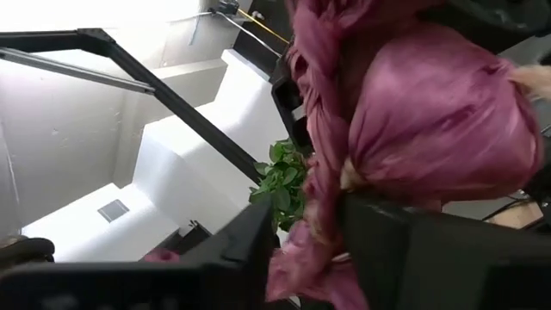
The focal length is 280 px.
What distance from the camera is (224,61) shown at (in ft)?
11.921

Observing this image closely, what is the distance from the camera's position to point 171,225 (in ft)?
10.822

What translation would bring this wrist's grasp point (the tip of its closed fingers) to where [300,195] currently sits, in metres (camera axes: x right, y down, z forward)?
(0.017, 0.039, 0.290)

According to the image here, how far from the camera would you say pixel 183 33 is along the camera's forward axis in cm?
277.0

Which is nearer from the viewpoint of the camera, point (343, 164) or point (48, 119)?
point (343, 164)

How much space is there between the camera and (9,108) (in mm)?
1969

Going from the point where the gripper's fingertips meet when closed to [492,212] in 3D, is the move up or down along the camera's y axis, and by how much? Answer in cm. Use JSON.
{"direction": "down", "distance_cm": 11.6}

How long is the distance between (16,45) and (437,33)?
2.532ft

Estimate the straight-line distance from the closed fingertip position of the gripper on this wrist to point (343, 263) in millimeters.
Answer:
29

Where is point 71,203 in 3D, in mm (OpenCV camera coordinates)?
(-2372, 548, 3129)

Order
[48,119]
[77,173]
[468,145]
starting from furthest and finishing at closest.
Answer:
[77,173] > [48,119] > [468,145]

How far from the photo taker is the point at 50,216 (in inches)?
116.67

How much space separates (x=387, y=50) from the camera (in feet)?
0.320

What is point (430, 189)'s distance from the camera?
9.1 cm

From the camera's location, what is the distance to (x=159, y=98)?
70.3 cm

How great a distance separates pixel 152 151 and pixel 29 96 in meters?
1.302

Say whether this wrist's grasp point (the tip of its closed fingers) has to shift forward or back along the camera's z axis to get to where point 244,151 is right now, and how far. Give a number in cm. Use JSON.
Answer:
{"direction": "forward", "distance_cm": 56.0}

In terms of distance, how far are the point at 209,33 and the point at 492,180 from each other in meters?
3.394

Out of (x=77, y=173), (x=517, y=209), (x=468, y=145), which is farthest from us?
(x=77, y=173)

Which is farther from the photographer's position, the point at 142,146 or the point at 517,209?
the point at 142,146

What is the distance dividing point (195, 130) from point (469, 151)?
0.661 m

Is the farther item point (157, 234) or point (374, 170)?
point (157, 234)

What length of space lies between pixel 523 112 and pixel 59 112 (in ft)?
9.617

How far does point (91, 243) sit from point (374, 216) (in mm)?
3618

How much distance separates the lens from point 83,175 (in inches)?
117.04

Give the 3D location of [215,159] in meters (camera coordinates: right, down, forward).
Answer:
(-0.741, 0.050, 3.177)

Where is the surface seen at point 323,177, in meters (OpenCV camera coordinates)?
(0.016, 0.008, 0.104)
